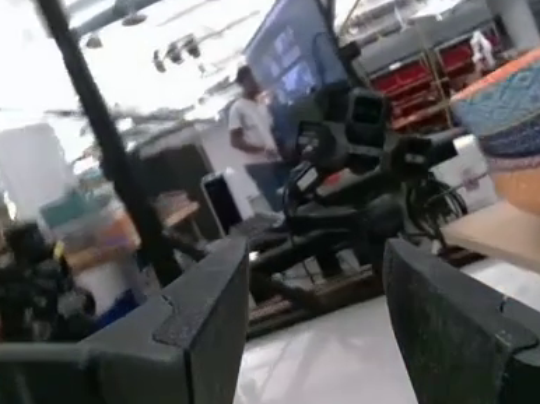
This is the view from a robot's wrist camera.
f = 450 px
How far forward of the tool tip is the bowl at (521, 87), along the tool axis (mm)? 231
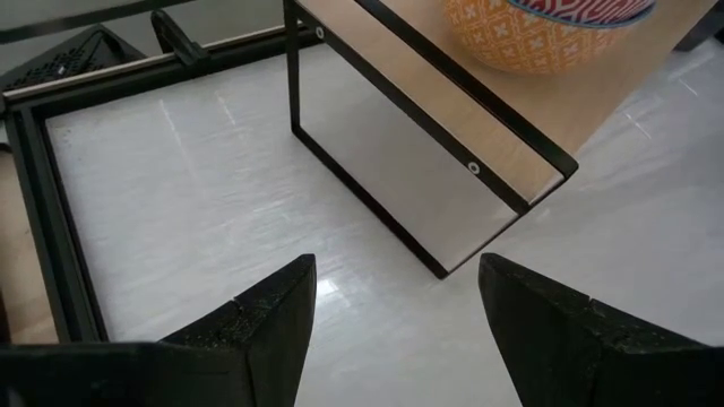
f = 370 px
How far forward of the tool tip is the bowl at (524, 43), along the tool axis (mm)? 132
